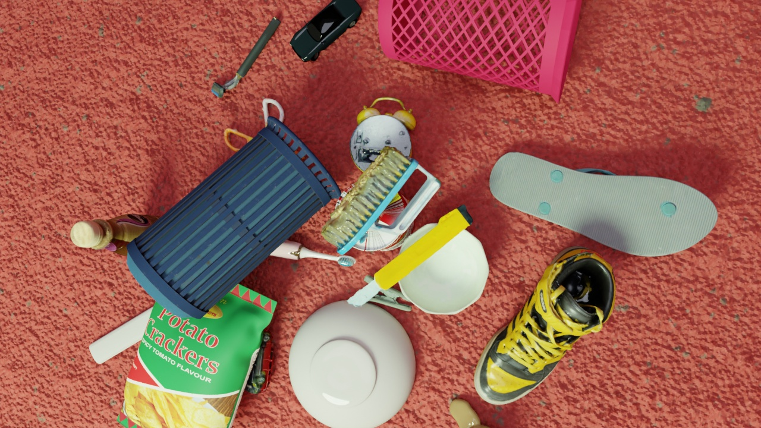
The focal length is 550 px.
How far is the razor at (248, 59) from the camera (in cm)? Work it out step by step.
Edge pixels: (280, 23), (215, 95)
True span across the view ≈ 14.2 cm
Apparent span = √((280 - 215)² + (95 - 23)²) = 97 px
Depth = focal length · true span / apparent span = 550 · 14.2 / 97 = 80.5 cm
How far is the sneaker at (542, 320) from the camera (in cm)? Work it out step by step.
Edge pixels: (604, 260), (491, 403)
True span across the view ≈ 22.1 cm
Apparent span = √((604 - 491)² + (403 - 260)²) = 182 px
Depth = focal length · true span / apparent span = 550 · 22.1 / 182 = 66.8 cm
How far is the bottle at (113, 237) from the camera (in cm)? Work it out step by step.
Edge pixels: (72, 226), (150, 225)
True span across the view ≈ 10.5 cm
Apparent span = √((150 - 72)² + (226 - 225)²) = 78 px
Depth = focal length · true span / apparent span = 550 · 10.5 / 78 = 74.0 cm
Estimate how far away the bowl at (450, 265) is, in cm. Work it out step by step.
Edge pixels: (436, 223), (436, 314)
True span across the view ≈ 11.9 cm
Apparent span = 314 - 223 = 91 px
Depth = focal length · true span / apparent span = 550 · 11.9 / 91 = 71.9 cm
